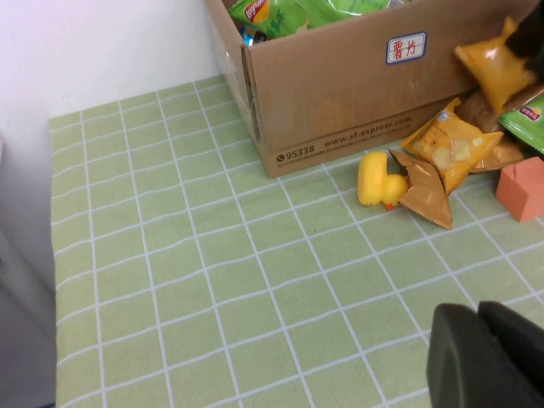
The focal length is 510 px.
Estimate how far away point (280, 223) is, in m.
0.486
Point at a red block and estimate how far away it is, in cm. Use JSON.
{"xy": [520, 190], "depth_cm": 44.5}
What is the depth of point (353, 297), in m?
0.422
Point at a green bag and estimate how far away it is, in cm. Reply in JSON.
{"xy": [524, 122], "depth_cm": 46.7}
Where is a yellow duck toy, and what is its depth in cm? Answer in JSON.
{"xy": [378, 186], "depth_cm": 47.2}
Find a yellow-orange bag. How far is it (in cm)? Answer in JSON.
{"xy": [450, 144], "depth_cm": 47.8}
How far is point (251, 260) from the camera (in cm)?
45.9
